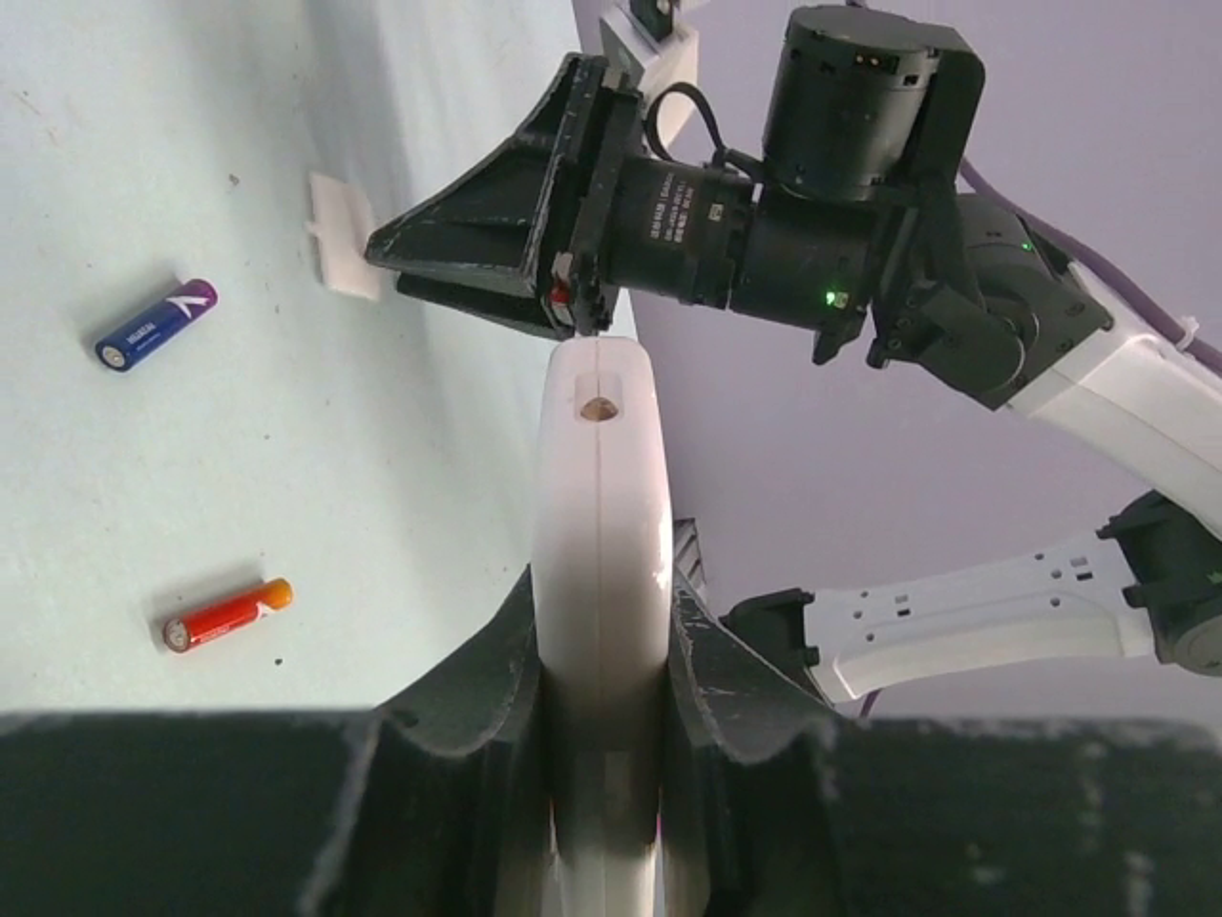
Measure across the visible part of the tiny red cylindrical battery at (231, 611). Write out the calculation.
Actual span ≈ 4.3 cm
Edges: (165, 640), (292, 585)
Span in pixels = sqrt((292 - 165)^2 + (640 - 585)^2) = 138 px
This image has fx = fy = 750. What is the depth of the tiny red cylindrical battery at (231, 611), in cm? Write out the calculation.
Depth = focal length * actual span / span in pixels = 750 * 4.3 / 138 = 23.4 cm
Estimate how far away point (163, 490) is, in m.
0.218
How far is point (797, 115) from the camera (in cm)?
27.5
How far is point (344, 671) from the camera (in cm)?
28.2
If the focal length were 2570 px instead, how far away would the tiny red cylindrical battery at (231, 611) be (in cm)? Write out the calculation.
Depth = focal length * actual span / span in pixels = 2570 * 4.3 / 138 = 80.1 cm
